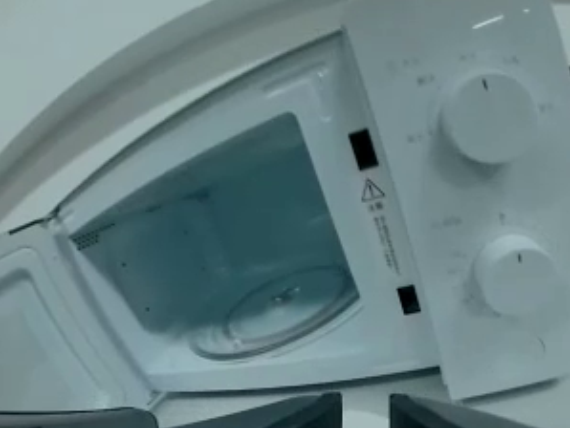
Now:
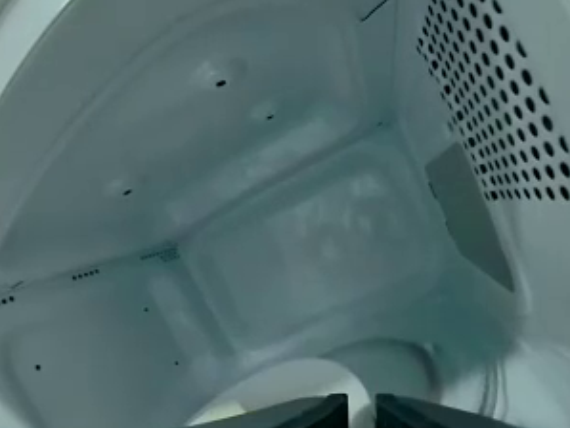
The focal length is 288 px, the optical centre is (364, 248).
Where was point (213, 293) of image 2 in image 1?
[229, 225]
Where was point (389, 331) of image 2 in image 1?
[336, 262]
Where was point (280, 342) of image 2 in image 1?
[271, 262]
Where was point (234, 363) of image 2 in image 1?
[239, 273]
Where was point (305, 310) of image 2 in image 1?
[290, 243]
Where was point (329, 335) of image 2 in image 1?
[303, 261]
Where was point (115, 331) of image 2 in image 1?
[167, 246]
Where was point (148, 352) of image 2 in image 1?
[185, 260]
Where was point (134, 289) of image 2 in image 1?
[179, 219]
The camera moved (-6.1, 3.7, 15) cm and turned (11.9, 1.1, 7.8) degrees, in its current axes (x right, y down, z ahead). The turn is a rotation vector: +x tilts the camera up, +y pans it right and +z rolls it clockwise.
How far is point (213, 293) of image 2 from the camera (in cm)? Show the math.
Match in image 1: (229, 225)
Lens distortion: too large to triangulate
Depth ~ 32.2 cm
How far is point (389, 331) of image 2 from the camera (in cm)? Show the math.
Match in image 1: (336, 262)
Lens distortion: small
With the camera's turn undone = (336, 262) rotated by (-11.9, -1.1, -7.8) degrees = (336, 328)
Parallax in x = 336 - 389 = -53 px
Pixels from centre = 336 - 364 = -28 px
Depth = (focal length * move right - pixels from centre * move ahead) / parallax = (288 * (-6.1) - (-28) * 15) / (-53) = (-1756.8 - (-420)) / (-53) = -1336.8 / (-53) = 25.2 cm
